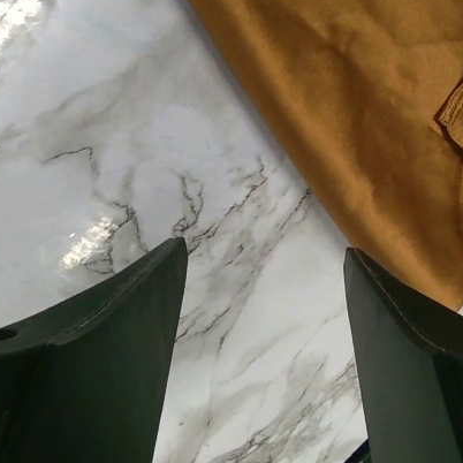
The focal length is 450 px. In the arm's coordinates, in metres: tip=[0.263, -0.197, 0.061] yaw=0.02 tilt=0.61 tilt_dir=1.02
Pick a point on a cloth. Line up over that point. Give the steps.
Cloth: pixel (435, 66)
Spot straight below the gripper: (227, 207)
Error right in the image ≈ 0.095 m
Error up in the image ≈ 0.055 m
Image right, in the arm's axes = (cos(yaw), sin(yaw)) = (cos(0.02), sin(0.02)) = (1.000, 0.020)
Image up, in the arm's axes = (-sin(yaw), cos(yaw)) = (-0.020, 1.000)
Move = error right * image right + error up * image up = 0.095 * (1.000, 0.020) + 0.055 * (-0.020, 1.000) = (0.094, 0.057) m
Goal = tip + move = (0.263, -0.197) + (0.094, 0.057) = (0.357, -0.140) m
Distance to move = sqrt(0.094^2 + 0.057^2) = 0.110 m
Lined up to begin with (within 0.02 m)? 0.110 >= 0.02, so no
